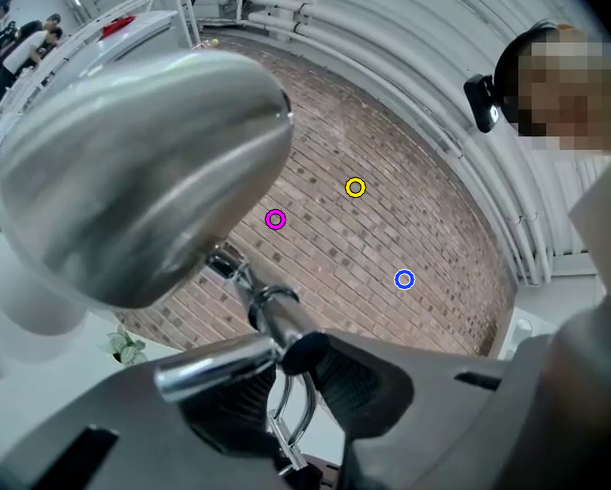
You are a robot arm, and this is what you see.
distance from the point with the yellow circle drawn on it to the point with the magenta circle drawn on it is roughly 470 mm
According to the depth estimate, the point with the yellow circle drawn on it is 877 mm from the camera.
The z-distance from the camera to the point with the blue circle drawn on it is 875 mm.
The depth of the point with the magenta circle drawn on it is 762 mm.
